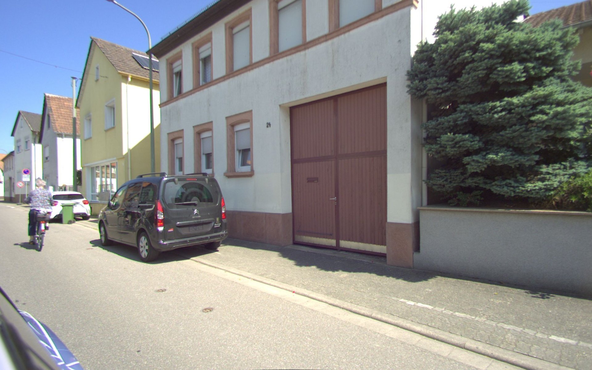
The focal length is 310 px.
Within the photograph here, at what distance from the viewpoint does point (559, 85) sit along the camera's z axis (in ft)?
12.8

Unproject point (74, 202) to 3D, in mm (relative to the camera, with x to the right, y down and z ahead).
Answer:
(-10340, 841, 14679)

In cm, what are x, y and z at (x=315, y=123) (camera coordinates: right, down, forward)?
(57, -137, 718)

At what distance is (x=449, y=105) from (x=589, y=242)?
2.98m

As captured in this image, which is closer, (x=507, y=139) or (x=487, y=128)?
(x=507, y=139)

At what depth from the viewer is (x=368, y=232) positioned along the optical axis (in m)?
6.27

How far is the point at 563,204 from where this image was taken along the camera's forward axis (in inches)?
174

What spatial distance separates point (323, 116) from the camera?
23.2ft

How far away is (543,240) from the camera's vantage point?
4166 millimetres

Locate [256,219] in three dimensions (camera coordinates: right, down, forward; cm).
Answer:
(-93, 92, 810)

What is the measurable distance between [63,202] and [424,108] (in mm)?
15793

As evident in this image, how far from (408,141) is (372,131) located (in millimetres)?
1020

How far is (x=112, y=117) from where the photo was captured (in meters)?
16.1

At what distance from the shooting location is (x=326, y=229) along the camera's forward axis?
702 cm

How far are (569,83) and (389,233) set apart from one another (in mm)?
3514

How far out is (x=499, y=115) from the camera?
4262 mm

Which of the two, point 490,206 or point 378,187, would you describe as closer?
point 490,206

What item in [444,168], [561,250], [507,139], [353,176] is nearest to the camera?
[561,250]

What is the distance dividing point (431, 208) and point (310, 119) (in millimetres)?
3440

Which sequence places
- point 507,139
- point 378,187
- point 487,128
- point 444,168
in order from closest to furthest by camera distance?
1. point 507,139
2. point 487,128
3. point 444,168
4. point 378,187

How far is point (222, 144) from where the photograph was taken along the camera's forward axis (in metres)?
9.18

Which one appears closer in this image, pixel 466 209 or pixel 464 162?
pixel 466 209

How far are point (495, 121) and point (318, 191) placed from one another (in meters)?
3.77
